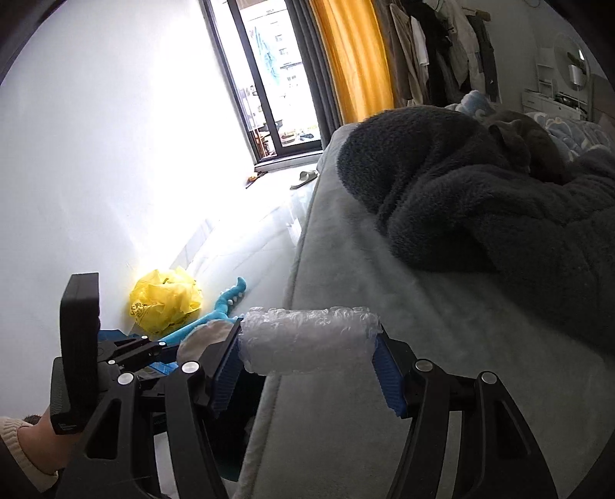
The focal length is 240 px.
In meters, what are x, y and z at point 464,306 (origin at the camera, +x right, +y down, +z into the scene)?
(0.165, 0.049, 0.204)

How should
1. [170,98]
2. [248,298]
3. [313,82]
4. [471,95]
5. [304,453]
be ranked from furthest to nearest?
1. [313,82]
2. [170,98]
3. [248,298]
4. [471,95]
5. [304,453]

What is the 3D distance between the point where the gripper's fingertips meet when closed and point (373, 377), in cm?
9.1

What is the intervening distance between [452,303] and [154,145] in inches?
55.09

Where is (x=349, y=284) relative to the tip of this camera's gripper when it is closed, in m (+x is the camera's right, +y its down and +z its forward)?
(0.046, -0.008, 0.133)

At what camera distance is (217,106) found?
1512 mm

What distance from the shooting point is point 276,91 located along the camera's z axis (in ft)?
5.689

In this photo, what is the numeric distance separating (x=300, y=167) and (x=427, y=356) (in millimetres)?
1954

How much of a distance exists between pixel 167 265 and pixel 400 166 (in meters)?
1.181

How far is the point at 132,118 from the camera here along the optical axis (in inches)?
30.76

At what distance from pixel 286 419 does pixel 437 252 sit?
215mm

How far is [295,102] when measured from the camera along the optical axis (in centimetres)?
180.8

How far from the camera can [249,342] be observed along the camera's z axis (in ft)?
0.313

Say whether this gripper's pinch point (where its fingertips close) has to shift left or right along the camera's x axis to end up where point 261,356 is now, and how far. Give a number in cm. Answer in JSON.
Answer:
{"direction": "left", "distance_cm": 2.0}

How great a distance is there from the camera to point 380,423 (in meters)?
0.139

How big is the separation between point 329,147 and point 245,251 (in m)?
0.667

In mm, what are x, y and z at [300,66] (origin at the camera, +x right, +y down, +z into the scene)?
(-61, -1670, 1541)

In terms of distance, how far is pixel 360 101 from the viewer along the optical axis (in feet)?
4.594

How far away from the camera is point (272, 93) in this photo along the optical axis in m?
1.752

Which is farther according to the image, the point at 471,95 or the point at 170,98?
the point at 170,98

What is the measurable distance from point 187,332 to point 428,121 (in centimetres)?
92.9

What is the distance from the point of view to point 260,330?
9.7 cm

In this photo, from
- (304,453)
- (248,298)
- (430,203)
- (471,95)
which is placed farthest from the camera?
(248,298)

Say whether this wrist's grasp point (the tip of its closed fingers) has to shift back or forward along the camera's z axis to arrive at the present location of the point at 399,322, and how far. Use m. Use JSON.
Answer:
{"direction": "forward", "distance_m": 0.076}

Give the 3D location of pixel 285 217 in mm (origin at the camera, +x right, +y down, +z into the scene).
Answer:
(-124, -242, 1337)

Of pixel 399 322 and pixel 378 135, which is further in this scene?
pixel 378 135

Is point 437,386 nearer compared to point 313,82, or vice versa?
point 437,386
